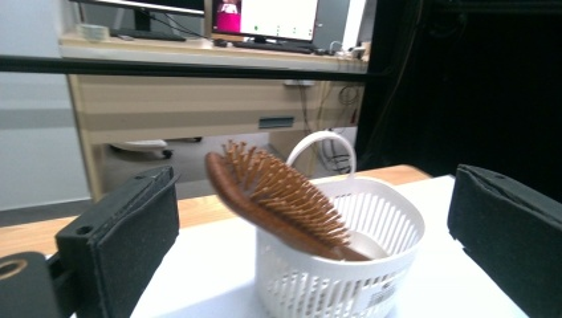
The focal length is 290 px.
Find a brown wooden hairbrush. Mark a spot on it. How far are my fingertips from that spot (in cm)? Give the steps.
Where the fingertips would meet: pixel (306, 178), depth ≈ 11.4 cm
Brown wooden hairbrush: pixel (264, 190), depth ≈ 18.3 cm
Forward = object depth − fingertip depth = 18.3 − 11.4 = 6.9 cm
Right of the fingertips ≈ -2.1 cm
Down from the fingertips ≈ 1.2 cm
Straight-line distance = √(forward² + right² + down²) = √(6.9² + (-2.1)² + 1.2²) = 7.3 cm
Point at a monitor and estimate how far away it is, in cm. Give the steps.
Pixel: (277, 20)
Opposite edges: (212, 21), (314, 21)
Size in the image = 314 − 212 = 102 px
True size ≈ 60.4 cm
Depth = focal length × true size / size in the image = 290 × 60.4 / 102 = 171.7 cm
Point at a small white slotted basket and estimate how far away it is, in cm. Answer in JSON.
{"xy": [309, 285], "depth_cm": 21.9}
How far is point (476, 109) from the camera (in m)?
1.283
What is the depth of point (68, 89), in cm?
108.3
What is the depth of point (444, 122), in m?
1.420
